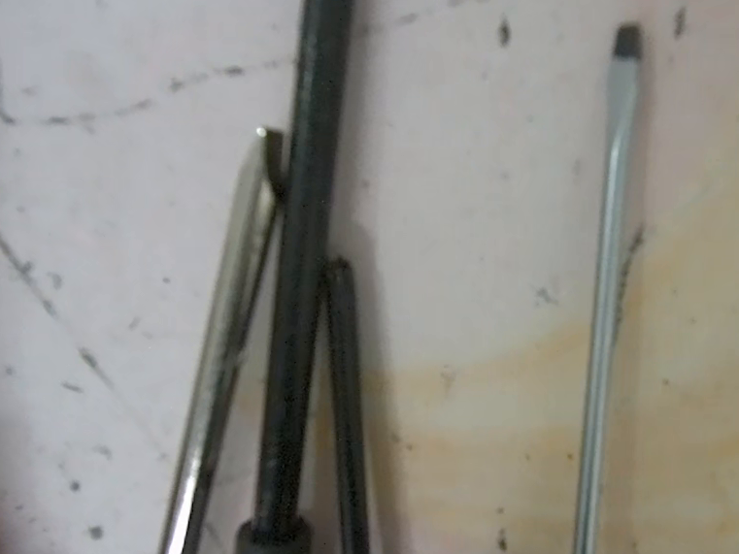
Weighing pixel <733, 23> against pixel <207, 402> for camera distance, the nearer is pixel <733, 23>.
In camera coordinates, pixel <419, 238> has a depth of 3.3 inches.
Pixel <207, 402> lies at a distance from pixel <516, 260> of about 1.8 inches.
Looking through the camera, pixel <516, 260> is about 3.1 inches away.
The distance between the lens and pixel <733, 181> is 2.8 inches.
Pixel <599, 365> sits 3.1 inches from the camera.
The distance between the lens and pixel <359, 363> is 3.4 inches.
